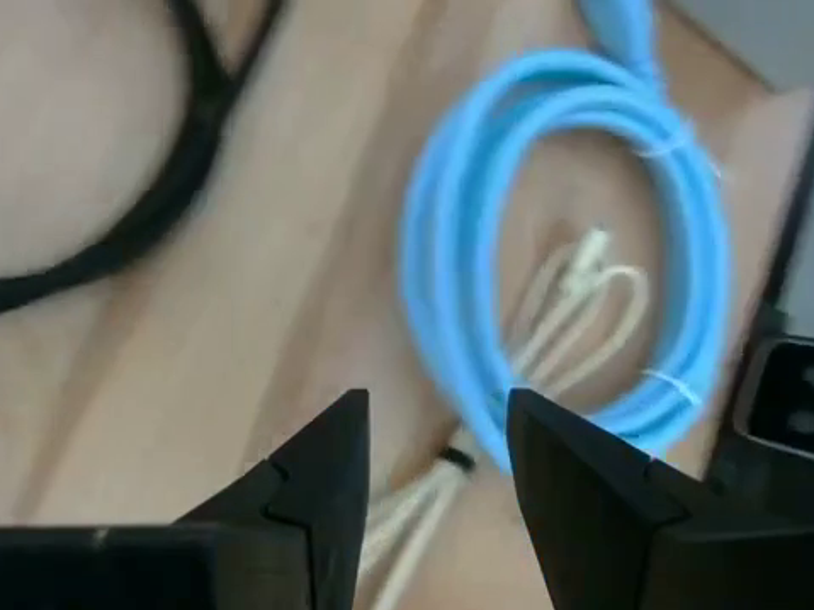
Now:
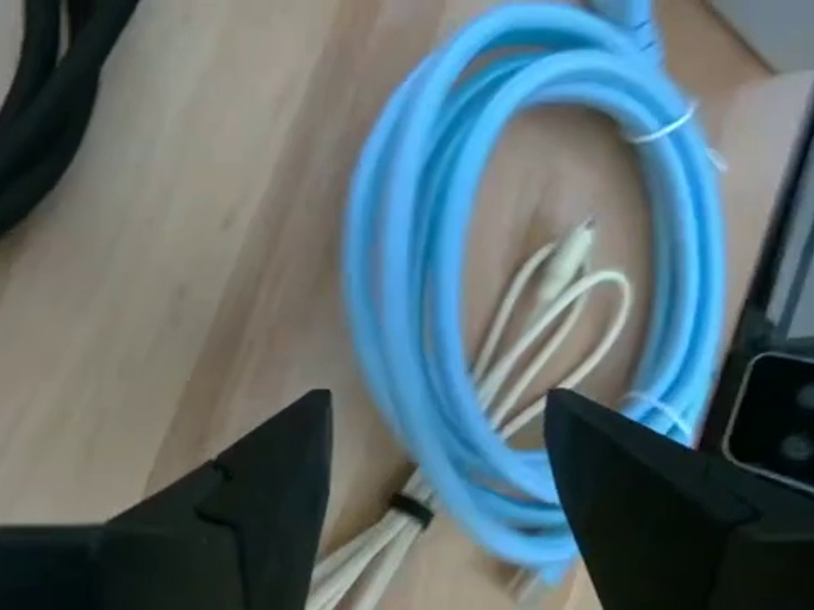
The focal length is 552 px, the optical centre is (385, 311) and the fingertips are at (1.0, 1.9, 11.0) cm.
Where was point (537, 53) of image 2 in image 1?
[557, 89]
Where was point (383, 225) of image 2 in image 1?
[431, 231]
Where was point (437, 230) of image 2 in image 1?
[475, 234]
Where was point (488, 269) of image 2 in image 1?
[518, 263]
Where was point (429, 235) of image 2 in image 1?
[468, 238]
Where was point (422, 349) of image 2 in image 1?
[464, 333]
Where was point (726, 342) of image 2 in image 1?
[736, 328]
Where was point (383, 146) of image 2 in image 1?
[432, 167]
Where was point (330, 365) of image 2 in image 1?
[390, 342]
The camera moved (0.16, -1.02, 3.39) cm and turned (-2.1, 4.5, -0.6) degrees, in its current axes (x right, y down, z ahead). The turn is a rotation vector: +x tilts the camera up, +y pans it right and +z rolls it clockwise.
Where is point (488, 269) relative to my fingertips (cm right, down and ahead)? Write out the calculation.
Match in image 1: (518, 263)
Lens distortion: small
With the camera's turn undone = (518, 263) rotated by (2.1, -4.5, 0.6) degrees = (474, 245)
Disparity in y = 245 - 269 = -24 px
Pixels from centre = 245 - 311 = -66 px
Depth = (focal length * move down - pixels from centre * move ahead) / disparity = (552 * (-1.02) - (-66) * 3.39) / (-24) = (-563.04 - (-223.74)) / (-24) = -339.3 / (-24) = 14.1 cm
Right of the camera = (x - centre x) * depth / focal length = (488 - 385) * 14.1 / 552 = 2.6 cm
Down from the camera = (y - centre y) * depth / focal length = (269 - 311) * 14.1 / 552 = -1.1 cm
Offset = (right, down, depth) - fingertips = (2.6, -1.1, 14.1) - (1.0, 1.9, 11.0) = (1.6, -3.0, 3.1) cm
Between the fingers? no
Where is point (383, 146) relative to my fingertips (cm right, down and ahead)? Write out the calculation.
Match in image 1: (432, 167)
Lens distortion: small
With the camera's turn undone = (432, 167) rotated by (2.1, -4.5, 0.6) degrees = (390, 146)
Disparity in x = 390 - 383 = 7 px, too small to triangulate
Depth by eye ≈ 11.7 cm
Right of the camera = (x - centre x) * depth / focal length = (383 - 385) * 11.7 / 552 = 0.0 cm
Down from the camera = (y - centre y) * depth / focal length = (146 - 311) * 11.7 / 552 = -3.5 cm
Offset = (right, down, depth) - fingertips = (0.0, -3.5, 11.7) - (1.0, 1.9, 11.0) = (-1.0, -5.4, 0.7) cm
Between the fingers? no
